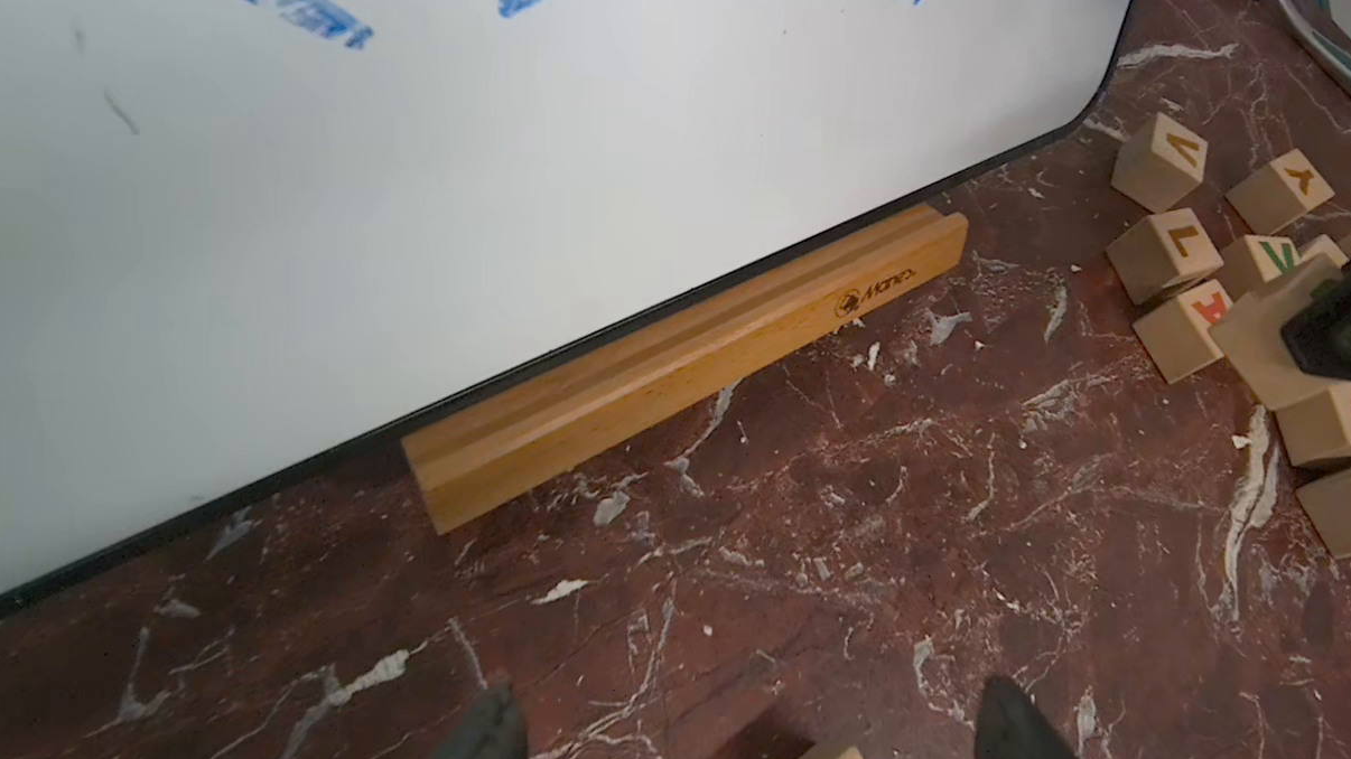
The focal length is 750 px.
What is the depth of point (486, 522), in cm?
23.5
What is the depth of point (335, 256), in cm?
15.9
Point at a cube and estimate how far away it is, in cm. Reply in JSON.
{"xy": [1283, 186], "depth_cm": 39.2}
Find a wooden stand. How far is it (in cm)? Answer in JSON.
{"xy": [529, 433], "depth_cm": 19.1}
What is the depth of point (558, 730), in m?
0.22
